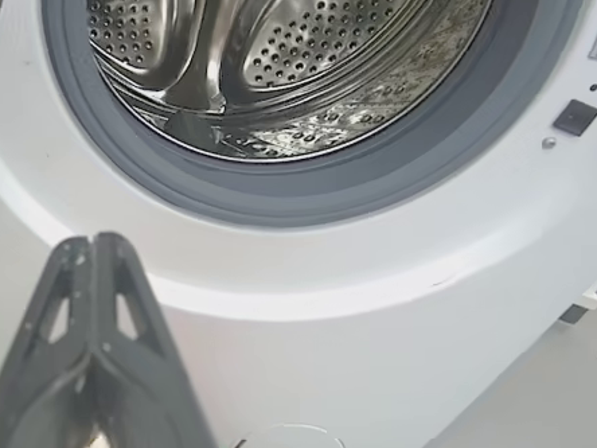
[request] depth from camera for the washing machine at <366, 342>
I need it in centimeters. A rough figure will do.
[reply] Approximately 59 cm.
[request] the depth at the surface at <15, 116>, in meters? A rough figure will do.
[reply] It's 0.44 m away.
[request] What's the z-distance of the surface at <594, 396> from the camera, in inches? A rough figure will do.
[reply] Somewhere near 50 in.
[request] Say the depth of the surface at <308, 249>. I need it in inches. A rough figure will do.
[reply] About 22 in from the camera.
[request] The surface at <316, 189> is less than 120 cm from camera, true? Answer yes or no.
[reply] yes
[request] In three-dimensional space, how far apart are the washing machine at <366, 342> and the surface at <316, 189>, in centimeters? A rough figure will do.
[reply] Close to 15 cm.
